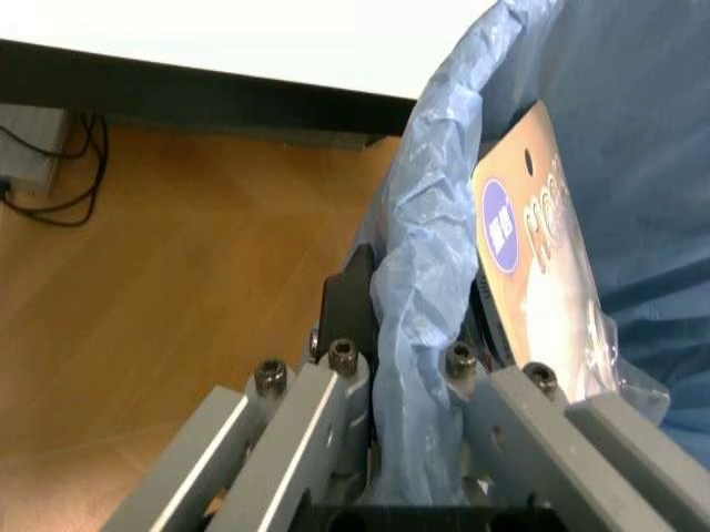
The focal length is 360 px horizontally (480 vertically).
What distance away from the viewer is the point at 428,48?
0.20 metres

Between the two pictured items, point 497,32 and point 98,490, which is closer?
point 497,32

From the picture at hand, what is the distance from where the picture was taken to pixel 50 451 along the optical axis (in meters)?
0.64

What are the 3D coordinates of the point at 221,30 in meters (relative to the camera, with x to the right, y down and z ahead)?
(-0.055, -0.076, 0.151)

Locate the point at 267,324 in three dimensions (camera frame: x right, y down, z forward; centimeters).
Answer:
(-20.4, 10.4, 88.0)

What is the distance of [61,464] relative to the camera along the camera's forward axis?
638mm

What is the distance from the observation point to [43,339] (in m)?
0.69

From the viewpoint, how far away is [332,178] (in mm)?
1108

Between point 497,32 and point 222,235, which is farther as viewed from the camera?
point 222,235

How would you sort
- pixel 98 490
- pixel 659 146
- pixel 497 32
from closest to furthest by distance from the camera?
pixel 497 32, pixel 659 146, pixel 98 490

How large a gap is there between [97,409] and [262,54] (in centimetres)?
74.6

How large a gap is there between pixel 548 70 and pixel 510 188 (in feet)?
0.19

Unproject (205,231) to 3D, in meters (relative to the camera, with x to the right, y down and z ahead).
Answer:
(-0.362, -0.070, 0.892)

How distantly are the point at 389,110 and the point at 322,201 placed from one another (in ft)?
2.88

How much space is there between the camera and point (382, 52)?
18.6cm

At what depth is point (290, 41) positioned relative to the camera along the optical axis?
165 mm

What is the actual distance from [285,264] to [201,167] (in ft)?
0.96

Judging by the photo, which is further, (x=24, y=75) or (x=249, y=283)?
(x=249, y=283)

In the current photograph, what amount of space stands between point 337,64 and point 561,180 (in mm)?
111

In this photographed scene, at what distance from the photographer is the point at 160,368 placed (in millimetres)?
752

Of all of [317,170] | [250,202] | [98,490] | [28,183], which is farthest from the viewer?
[317,170]

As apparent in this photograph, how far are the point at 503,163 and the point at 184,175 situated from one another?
37.17 inches

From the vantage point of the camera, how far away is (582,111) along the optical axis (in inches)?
6.38
